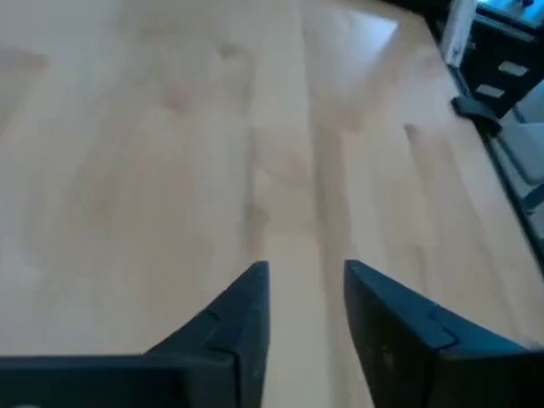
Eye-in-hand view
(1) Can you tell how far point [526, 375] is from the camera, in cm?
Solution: Maybe 4.0 centimeters.
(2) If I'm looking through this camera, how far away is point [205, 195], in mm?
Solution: Somewhere near 217 millimeters.
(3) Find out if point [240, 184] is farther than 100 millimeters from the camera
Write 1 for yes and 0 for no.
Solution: 1
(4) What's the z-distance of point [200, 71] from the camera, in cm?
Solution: It's about 28.3 centimeters away.
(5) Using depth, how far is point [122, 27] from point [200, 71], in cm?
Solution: Somewhere around 7.1 centimeters.
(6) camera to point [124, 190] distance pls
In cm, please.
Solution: Roughly 20.2 centimeters from the viewpoint.
